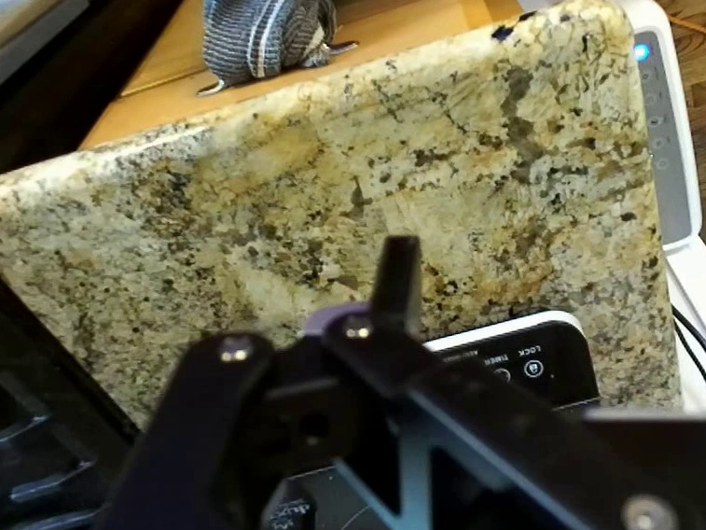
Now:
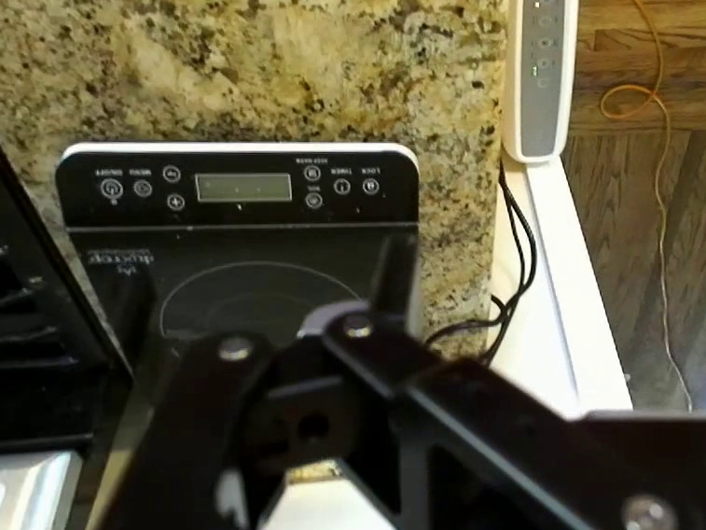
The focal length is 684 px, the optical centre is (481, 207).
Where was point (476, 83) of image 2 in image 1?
[626, 216]
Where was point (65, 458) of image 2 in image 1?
out of view
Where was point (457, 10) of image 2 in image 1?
[587, 143]
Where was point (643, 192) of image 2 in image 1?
out of view
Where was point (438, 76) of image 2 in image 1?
[581, 220]
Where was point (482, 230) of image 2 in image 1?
[666, 372]
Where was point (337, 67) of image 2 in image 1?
[463, 242]
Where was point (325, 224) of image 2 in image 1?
hidden
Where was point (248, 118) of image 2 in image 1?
hidden
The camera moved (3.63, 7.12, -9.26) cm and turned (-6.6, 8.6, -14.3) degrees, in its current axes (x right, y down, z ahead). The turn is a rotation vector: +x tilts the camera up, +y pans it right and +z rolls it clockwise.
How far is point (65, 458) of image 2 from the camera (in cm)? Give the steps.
Same point in image 1: out of view, so can't triangulate
Depth by eye ≈ 68.7 cm
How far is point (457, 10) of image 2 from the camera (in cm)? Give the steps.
Same point in image 1: (587, 143)
Lens distortion: small
Corrected for the turn = (587, 143) rotated by (6.6, -8.6, 14.3) degrees = (508, 80)
Shift in y = 80 − 10 = 70 px
Pixels from centre = 80 − 207 = -127 px
Depth = (focal length × move down − pixels from centre × move ahead) / shift = (684 × 7.12 − (-127) × (-9.26)) / 70 = (4870.08 − 1176.02) / 70 = 3694.06 / 70 = 52.8 cm
